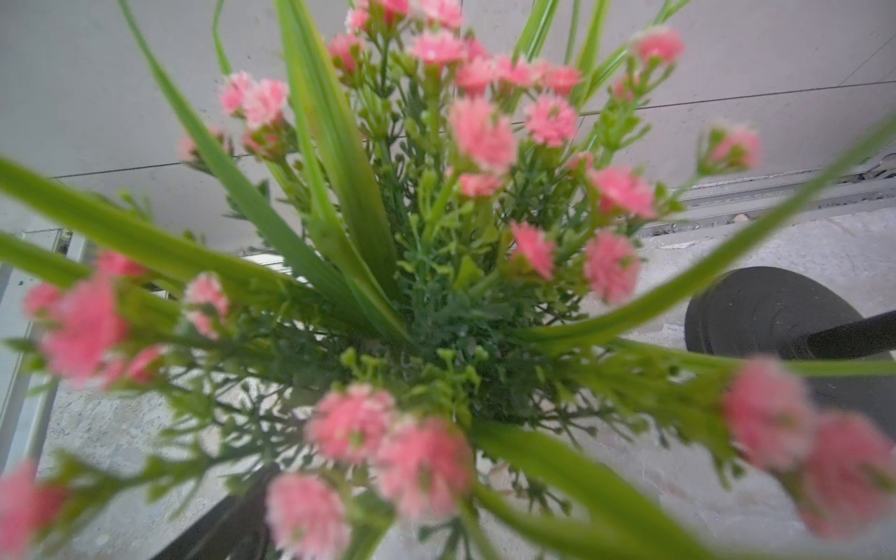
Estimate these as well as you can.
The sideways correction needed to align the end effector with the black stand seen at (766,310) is 209 mm to the right.
